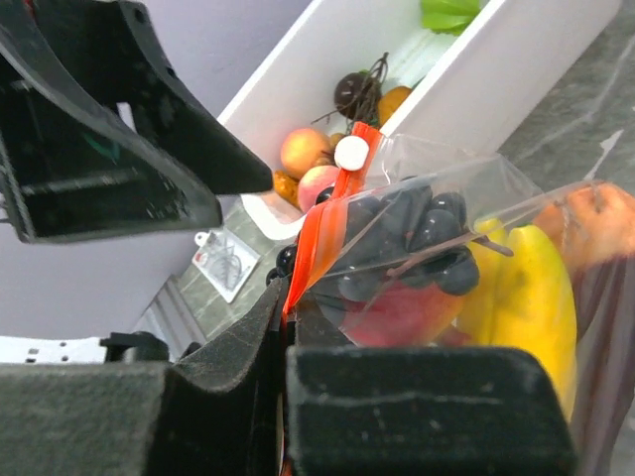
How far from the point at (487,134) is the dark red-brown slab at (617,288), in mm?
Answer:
251
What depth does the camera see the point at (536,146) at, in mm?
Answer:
417
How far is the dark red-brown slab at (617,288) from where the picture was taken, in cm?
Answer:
19.0
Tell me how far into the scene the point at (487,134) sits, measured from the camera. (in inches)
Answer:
16.1
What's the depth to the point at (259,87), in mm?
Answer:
571
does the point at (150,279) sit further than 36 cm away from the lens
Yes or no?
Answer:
yes
